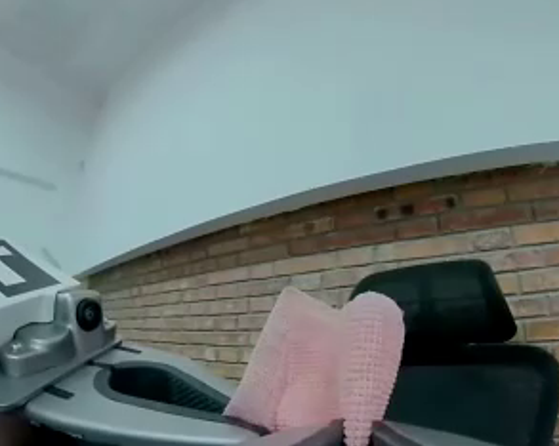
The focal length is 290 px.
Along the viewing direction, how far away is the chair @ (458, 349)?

510 millimeters.

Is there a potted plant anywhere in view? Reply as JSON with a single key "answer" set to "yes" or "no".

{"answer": "no"}

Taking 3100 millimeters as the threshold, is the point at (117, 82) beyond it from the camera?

No.

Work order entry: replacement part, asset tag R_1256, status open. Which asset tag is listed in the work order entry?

The asset tag listed is R_1256.

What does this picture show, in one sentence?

A pink textured cloth is held up at the gripper, with a black chair and a brick wall behind it.

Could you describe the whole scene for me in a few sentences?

Gray gripper hardware with a small dark lens and part of a black-and-white marker fills the lower left, and a pink waffle-textured cloth stands up near the bottom center. Behind it are a black chair with a headrest and a brick wall. Above the bricks, a plain pale surface takes up most of the upper part of the view.

